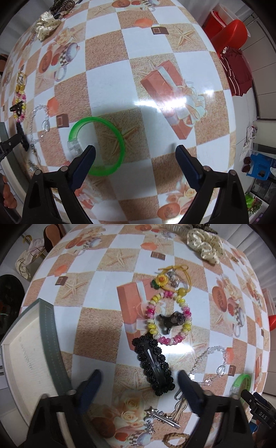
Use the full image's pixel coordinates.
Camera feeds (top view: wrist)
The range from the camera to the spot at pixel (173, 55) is 12.4 centimeters.
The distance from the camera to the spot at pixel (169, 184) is 12.6 centimeters.
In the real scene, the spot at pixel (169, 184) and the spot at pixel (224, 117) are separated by 12.8 centimeters, point to point.
